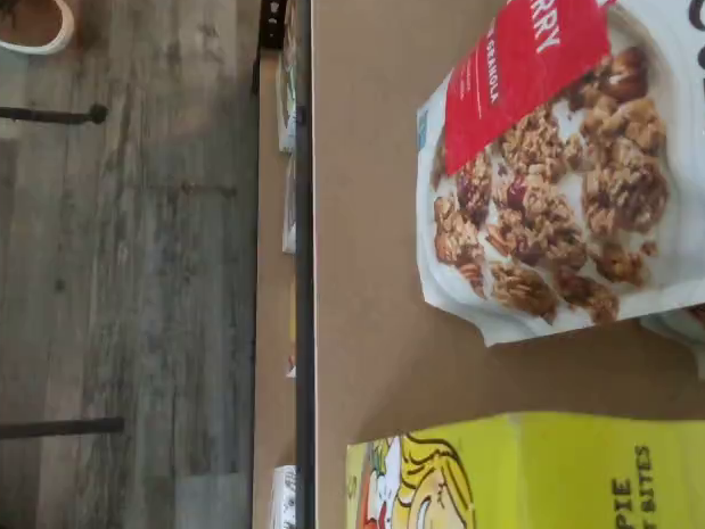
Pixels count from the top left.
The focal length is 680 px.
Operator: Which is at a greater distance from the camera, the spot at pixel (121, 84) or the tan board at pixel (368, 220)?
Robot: It would be the spot at pixel (121, 84).
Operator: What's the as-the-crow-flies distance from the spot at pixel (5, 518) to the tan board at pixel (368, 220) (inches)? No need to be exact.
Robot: Looks like 32 in.
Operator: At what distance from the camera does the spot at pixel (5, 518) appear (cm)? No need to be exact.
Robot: It's roughly 89 cm from the lens.
